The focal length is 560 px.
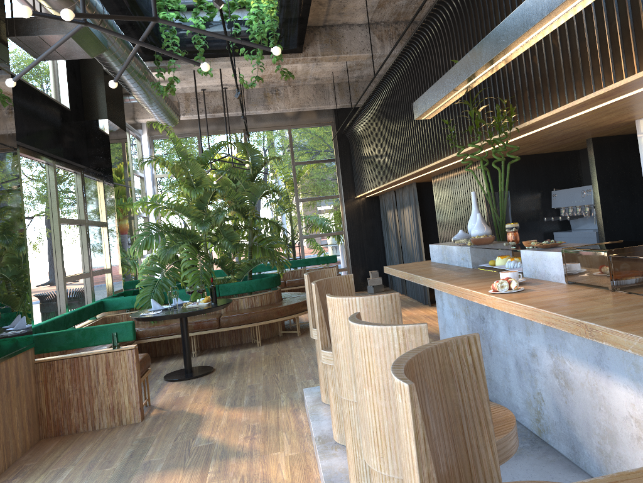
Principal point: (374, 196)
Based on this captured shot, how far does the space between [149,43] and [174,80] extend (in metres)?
0.56

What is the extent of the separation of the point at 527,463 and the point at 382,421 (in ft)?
4.70

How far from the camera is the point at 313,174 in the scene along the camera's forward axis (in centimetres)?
1239

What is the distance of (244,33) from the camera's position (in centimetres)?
773

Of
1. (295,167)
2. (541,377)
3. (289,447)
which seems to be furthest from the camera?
(295,167)

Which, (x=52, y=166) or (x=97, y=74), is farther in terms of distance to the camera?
(x=97, y=74)

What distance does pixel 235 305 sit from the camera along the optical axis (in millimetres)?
7694

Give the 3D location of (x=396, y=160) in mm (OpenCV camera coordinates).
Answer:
(326, -549, 8335)

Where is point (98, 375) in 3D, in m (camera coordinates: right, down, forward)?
(-2.31, 1.50, 4.67)

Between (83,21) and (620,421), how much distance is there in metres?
3.60

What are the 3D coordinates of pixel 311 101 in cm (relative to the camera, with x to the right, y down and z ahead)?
(-131, -198, 1160)

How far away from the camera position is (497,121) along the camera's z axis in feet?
14.0

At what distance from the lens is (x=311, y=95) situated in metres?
11.6

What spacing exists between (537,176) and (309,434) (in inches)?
156

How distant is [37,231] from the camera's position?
601 cm

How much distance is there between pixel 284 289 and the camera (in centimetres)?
1144

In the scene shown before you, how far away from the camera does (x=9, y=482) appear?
3731 millimetres

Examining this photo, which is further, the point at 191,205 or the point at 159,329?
the point at 191,205

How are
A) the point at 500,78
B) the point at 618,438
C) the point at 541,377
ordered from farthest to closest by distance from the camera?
1. the point at 500,78
2. the point at 541,377
3. the point at 618,438

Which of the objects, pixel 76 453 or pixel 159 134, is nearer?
pixel 76 453

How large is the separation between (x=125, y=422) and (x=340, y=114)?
28.3ft

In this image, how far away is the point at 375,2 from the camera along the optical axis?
25.2ft

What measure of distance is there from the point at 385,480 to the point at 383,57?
7495 mm
